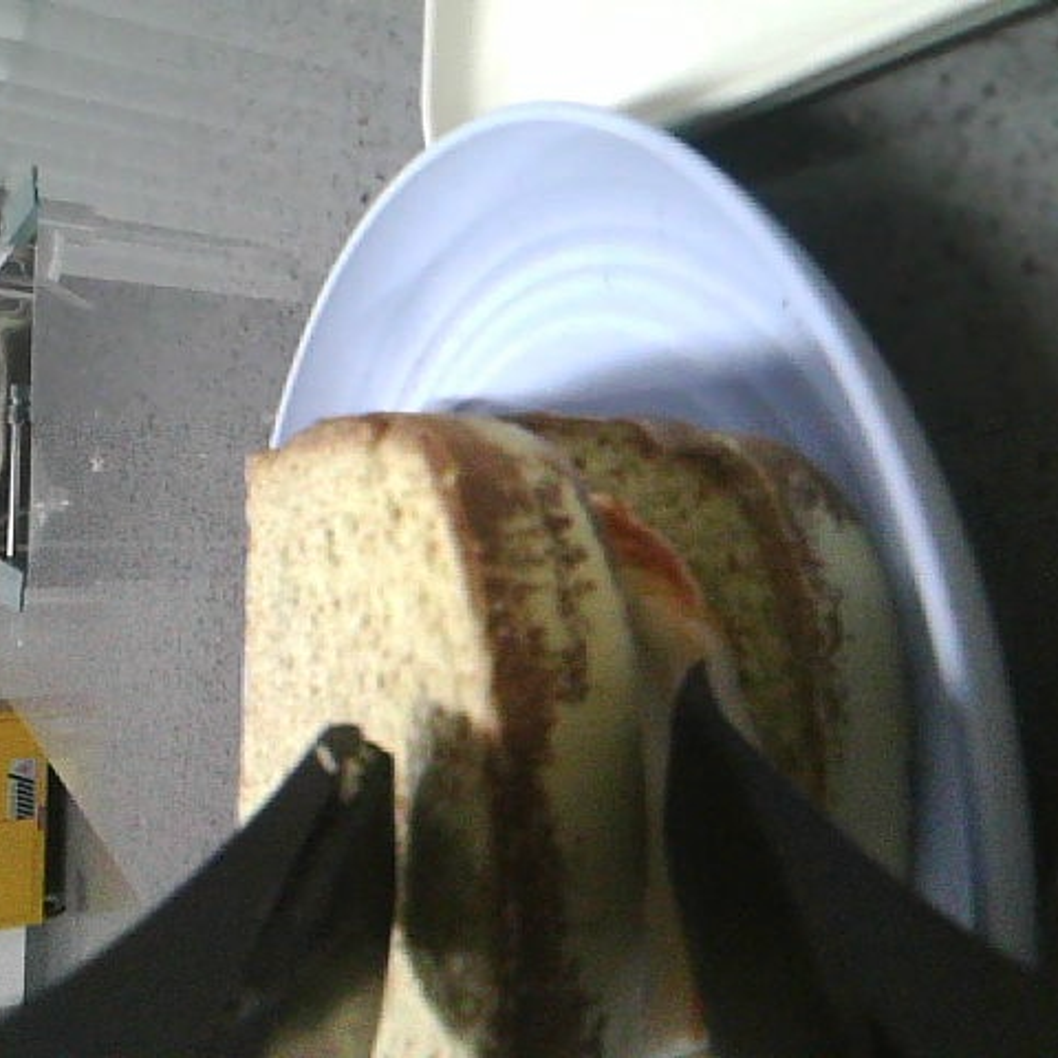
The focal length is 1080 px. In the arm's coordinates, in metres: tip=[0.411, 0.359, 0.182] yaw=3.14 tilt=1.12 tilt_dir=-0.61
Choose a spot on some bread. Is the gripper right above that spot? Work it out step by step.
Bread: at (433, 600)
Where the gripper would land: (529, 801)
Gap right in the image ≈ 0.007 m, ignoring height (the point only appears left of the landing spot because of the viewpoint)
Gap up in the image ≈ 0.020 m
Image right, in the arm's axes = (cos(yaw), sin(yaw)) = (cos(3.14), sin(3.14)) = (-1.000, 0.002)
Image up, in the arm's axes = (-sin(yaw), cos(yaw)) = (-0.002, -1.000)
Move = gap right × image right + gap up × image up = 0.007 × (-1.000, 0.002) + 0.020 × (-0.002, -1.000) = (-0.007, -0.020) m
Target = tip + move = (0.411, 0.359) + (-0.007, -0.020) = (0.404, 0.339) m
Length of the move = √((-0.007)² + (-0.020)²) = 0.021 m
Lined up (within 0.02 m)? 0.021 ≥ 0.02, so no
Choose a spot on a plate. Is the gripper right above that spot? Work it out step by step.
Plate: at (560, 258)
Where the gripper would land: (529, 801)
Gap right in the image ≈ -0.046 m, ignoring height (the point only appears right of the landing spot because of the viewpoint)
Gap up in the image ≈ 0.086 m
Image right, in the arm's axes = (cos(yaw), sin(yaw)) = (cos(3.14), sin(3.14)) = (-1.000, 0.002)
Image up, in the arm's axes = (-sin(yaw), cos(yaw)) = (-0.002, -1.000)
Move = gap right × image right + gap up × image up = -0.046 × (-1.000, 0.002) + 0.086 × (-0.002, -1.000) = (0.046, -0.086) m
Target = tip + move = (0.411, 0.359) + (0.046, -0.086) = (0.457, 0.273) m
Length of the move = √(0.046² + (-0.086)²) = 0.098 m
Lined up (within 0.02 m)? 0.098 ≥ 0.02, so no
